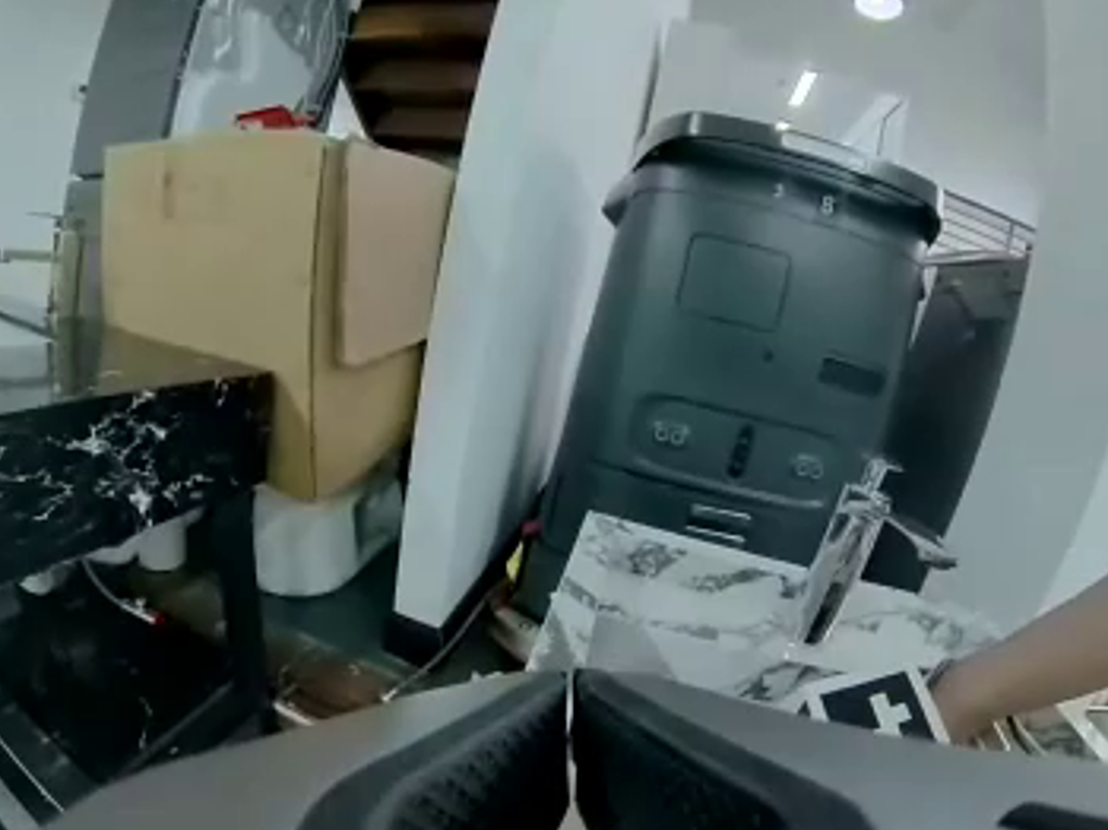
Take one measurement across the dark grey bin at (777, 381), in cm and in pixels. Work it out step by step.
True span ≈ 55.0 cm
Edge pixels: (579, 360), (885, 441)
Apparent span = sqrt((885 - 579)^2 + (441 - 360)^2) = 317 px
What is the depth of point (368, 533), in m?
1.142
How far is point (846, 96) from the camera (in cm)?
359.0
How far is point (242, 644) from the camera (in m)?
0.628
